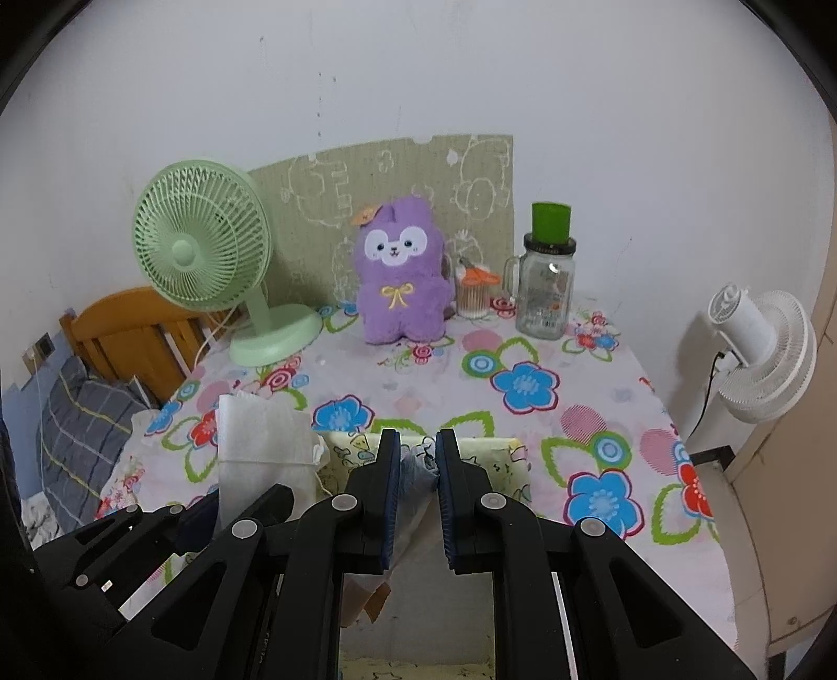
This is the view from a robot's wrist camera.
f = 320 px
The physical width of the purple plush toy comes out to 123 mm.
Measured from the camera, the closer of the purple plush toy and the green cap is the green cap.
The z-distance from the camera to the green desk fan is 297 mm.
